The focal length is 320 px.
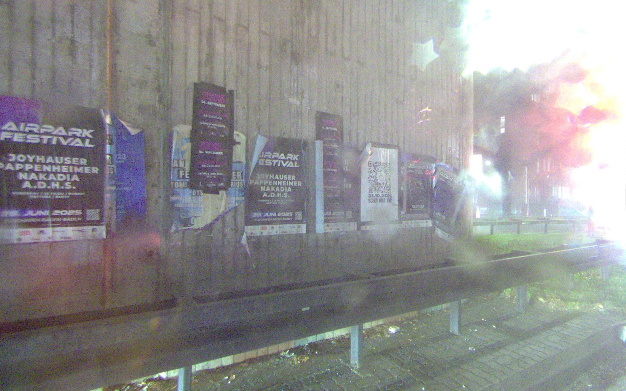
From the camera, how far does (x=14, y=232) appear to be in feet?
6.30

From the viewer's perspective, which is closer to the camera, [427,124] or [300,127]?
[300,127]

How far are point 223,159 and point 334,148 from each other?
1140mm

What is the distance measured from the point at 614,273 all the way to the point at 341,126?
5.74 metres

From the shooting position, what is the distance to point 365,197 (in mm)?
3397

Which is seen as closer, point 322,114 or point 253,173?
point 253,173

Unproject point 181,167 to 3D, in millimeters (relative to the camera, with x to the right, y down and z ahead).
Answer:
(-1011, -216, 2417)

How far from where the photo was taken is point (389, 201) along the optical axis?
140 inches

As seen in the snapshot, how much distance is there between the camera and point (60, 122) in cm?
203

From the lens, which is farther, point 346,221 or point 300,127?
point 346,221

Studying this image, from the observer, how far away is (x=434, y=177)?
3.85 meters

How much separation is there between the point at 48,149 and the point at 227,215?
1.21 metres

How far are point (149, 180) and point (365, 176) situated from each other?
6.72 ft

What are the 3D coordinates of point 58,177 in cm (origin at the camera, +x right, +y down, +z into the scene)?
(-163, -12, 203)

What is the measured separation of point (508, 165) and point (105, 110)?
4877cm

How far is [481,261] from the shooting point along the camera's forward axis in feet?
23.0

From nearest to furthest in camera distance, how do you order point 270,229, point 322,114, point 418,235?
1. point 270,229
2. point 322,114
3. point 418,235

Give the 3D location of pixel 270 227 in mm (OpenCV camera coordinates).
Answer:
(-392, 248, 2818)

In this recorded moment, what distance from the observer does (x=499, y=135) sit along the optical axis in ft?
143

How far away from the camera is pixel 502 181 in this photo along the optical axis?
43.1 metres

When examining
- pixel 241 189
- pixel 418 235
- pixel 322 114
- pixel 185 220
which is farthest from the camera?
pixel 418 235

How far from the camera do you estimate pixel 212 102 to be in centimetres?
253

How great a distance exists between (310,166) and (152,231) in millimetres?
1431
